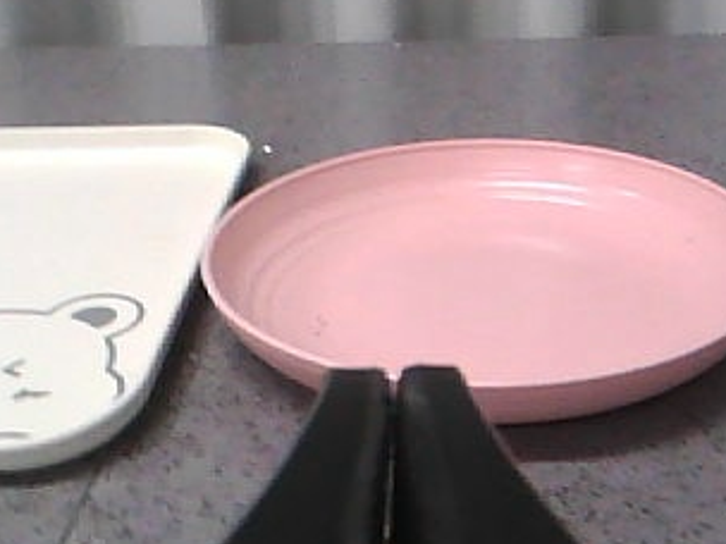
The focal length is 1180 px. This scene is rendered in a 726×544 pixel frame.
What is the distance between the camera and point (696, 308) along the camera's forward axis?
39.3 cm

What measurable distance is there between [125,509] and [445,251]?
6.62 inches

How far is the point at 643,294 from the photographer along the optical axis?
16.21 inches

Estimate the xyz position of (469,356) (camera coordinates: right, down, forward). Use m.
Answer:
(0.034, 0.027, 0.384)

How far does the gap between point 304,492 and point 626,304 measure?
328 millimetres

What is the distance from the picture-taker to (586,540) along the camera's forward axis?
12.16 inches

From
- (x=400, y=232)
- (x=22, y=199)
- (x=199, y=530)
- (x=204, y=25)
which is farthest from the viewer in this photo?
(x=204, y=25)

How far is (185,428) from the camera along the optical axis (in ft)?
1.19

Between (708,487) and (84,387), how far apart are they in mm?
189

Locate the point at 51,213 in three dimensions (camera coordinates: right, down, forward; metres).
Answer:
(-0.131, -0.025, 0.506)

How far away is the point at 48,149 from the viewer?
1.882 ft

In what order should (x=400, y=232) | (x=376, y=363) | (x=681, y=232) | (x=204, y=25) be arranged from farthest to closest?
(x=204, y=25) → (x=400, y=232) → (x=681, y=232) → (x=376, y=363)

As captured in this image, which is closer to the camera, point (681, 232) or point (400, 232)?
point (681, 232)

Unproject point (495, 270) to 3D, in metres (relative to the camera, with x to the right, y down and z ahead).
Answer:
(0.048, 0.000, 0.435)

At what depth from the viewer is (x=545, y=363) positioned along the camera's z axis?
0.38 meters

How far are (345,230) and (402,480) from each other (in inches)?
14.42

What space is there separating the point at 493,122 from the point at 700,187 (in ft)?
0.60

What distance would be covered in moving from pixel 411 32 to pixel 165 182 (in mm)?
306

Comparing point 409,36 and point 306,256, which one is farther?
point 409,36

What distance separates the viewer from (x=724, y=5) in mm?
757

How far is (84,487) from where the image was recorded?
0.34 m

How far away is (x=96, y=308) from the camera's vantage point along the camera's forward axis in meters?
0.43

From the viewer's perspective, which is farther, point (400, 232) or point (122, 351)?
point (400, 232)
